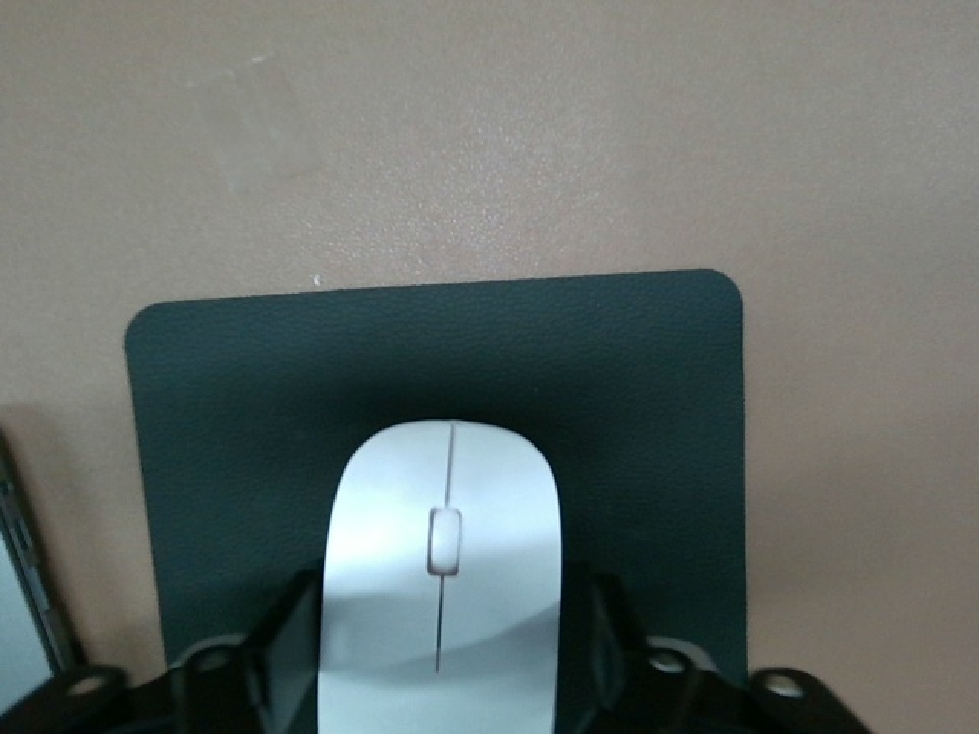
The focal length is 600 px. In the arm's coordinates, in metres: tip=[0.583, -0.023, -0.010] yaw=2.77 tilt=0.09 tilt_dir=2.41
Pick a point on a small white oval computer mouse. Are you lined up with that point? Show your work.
Small white oval computer mouse: pixel (441, 581)
Going straight down, the gripper lands at: (457, 597)
Offset right in the image ≈ -0.004 m
Offset up in the image ≈ 0.015 m
Image right, in the arm's axes = (cos(yaw), sin(yaw)) = (cos(2.77), sin(2.77)) = (-0.932, 0.363)
Image up, in the arm's axes = (-sin(yaw), cos(yaw)) = (-0.363, -0.932)
Move = offset right * image right + offset up * image up = -0.004 * (-0.932, 0.363) + 0.015 * (-0.363, -0.932) = (-0.002, -0.015) m
New position = tip + move = (0.583, -0.023) + (-0.002, -0.015) = (0.581, -0.038) m
Distance to move = sqrt((-0.002)^2 + (-0.015)^2) = 0.015 m
Lined up (within 0.02 m)? 0.015 < 0.02, so yes
